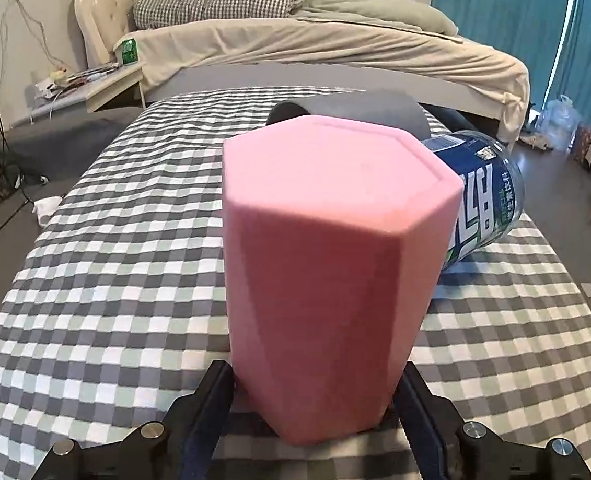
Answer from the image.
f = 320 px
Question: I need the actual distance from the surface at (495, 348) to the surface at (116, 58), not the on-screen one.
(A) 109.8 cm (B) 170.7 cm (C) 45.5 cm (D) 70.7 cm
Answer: B

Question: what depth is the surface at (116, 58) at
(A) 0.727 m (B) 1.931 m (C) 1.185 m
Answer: C

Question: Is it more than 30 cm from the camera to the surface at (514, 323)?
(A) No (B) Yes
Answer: A

